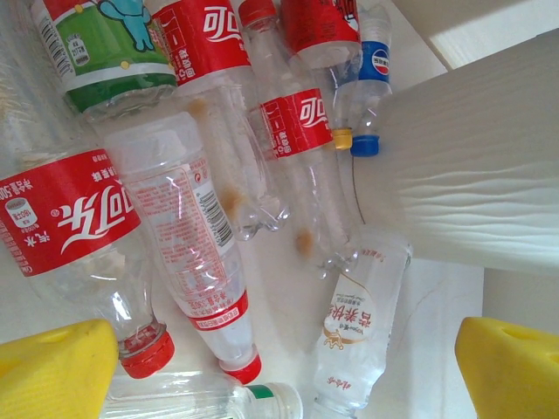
What are the components, in cm, of the vector that starts at the fingertips and ends at the bottle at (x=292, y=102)? Use camera axes x right, y up, z backward.
Answer:
(0.8, 11.9, -17.8)
